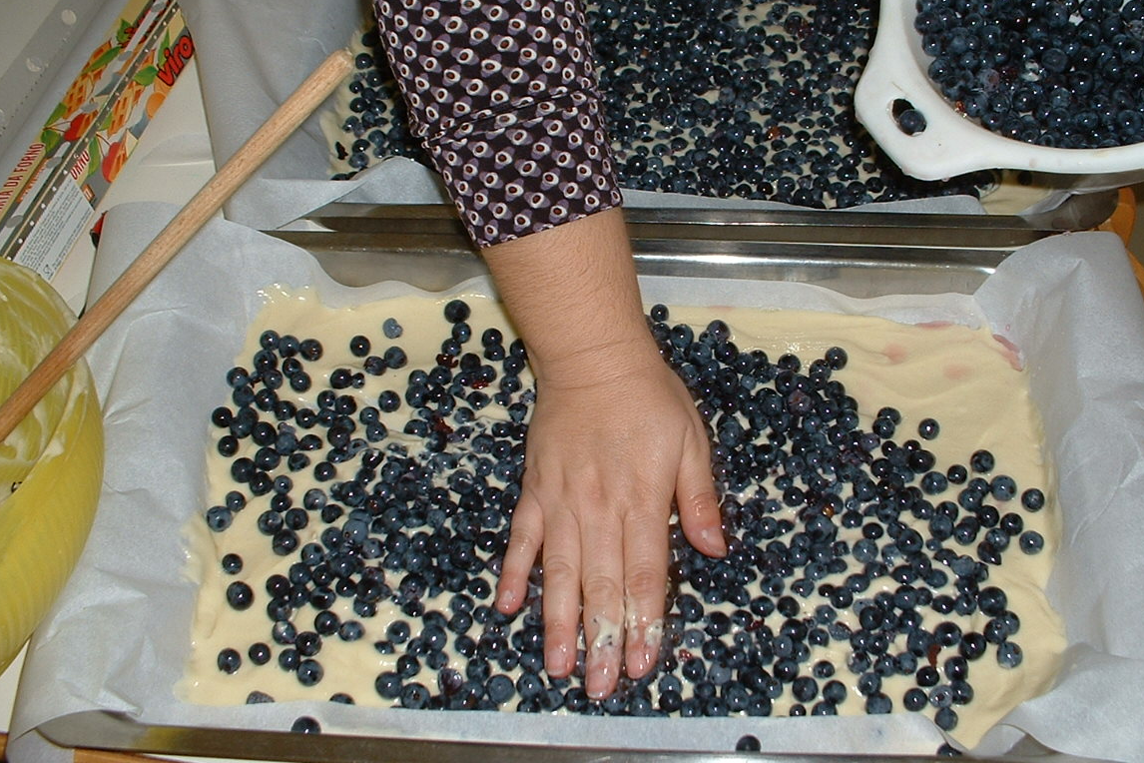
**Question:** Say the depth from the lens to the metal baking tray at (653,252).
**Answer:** Roughly 28.9 inches from the viewpoint.

